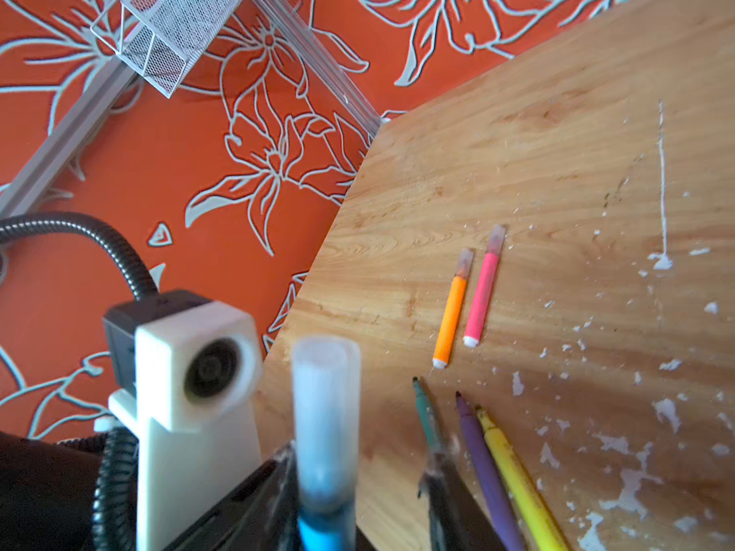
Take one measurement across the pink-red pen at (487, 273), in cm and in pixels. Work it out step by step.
Actual size ≈ 13.7 cm
Edge pixels: (469, 346), (500, 225)
Size in pixels = √((500 − 469)² + (346 − 225)²) = 125 px
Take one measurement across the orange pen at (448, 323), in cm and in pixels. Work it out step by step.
Actual size ≈ 13.7 cm
Edge pixels: (438, 368), (466, 249)
Size in pixels = √((466 − 438)² + (368 − 249)²) = 122 px
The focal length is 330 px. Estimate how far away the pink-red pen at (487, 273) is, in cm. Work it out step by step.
Depth = focal length × actual size ÷ size in pixels = 330 × 13.7 ÷ 125 = 36.2 cm
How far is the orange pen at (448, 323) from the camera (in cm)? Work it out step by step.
Depth = focal length × actual size ÷ size in pixels = 330 × 13.7 ÷ 122 = 37.1 cm
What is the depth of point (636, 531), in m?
0.196
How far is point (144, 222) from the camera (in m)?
0.555
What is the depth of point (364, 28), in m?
0.638
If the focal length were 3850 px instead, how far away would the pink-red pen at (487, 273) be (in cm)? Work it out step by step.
Depth = focal length × actual size ÷ size in pixels = 3850 × 13.7 ÷ 125 = 422.0 cm
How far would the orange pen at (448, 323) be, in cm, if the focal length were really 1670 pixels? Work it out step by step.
Depth = focal length × actual size ÷ size in pixels = 1670 × 13.7 ÷ 122 = 187.5 cm
